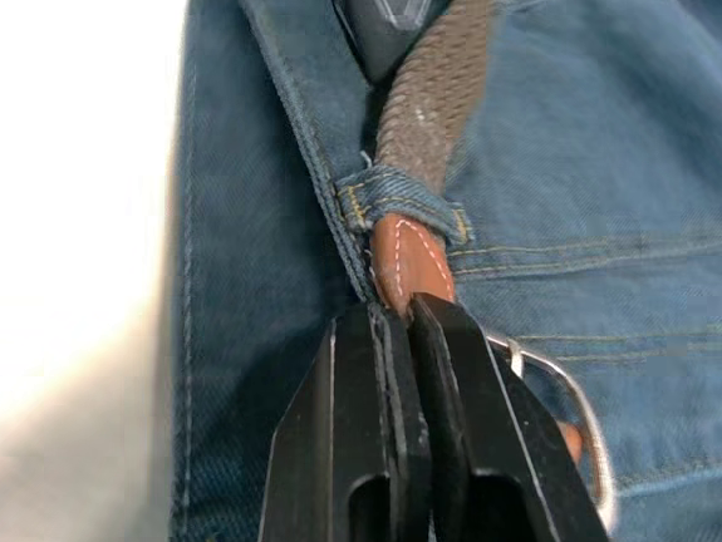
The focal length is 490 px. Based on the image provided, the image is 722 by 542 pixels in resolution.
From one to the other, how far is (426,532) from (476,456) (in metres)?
0.013

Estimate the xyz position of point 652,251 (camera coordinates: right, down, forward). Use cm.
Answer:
(8.9, -0.6, 14.9)

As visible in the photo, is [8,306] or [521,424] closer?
[521,424]

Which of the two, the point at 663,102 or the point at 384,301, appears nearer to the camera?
the point at 384,301

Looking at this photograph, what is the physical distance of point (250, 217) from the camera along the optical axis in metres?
0.114

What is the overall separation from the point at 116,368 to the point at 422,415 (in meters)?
0.067

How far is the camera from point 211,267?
0.107 m

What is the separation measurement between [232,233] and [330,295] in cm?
2.7

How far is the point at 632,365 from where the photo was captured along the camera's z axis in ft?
0.397

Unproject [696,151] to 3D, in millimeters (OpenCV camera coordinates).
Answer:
(124, -44, 178)

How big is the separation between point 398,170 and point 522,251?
0.044 m

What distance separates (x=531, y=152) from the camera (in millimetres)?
153

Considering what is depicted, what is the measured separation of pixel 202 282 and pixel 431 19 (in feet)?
0.287

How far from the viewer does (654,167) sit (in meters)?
0.170

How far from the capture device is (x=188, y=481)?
0.083 metres

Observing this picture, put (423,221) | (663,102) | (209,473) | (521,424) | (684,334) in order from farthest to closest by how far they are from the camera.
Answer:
(663,102) > (684,334) > (423,221) > (209,473) > (521,424)

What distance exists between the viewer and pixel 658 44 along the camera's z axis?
19.5 centimetres

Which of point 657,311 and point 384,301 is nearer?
point 384,301

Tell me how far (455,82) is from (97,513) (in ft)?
0.422

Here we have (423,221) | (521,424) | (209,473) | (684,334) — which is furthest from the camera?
(684,334)

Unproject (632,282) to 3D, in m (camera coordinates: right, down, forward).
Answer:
(0.078, 0.003, 0.139)

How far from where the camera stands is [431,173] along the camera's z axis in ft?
0.393

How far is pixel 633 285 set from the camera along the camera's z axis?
138mm
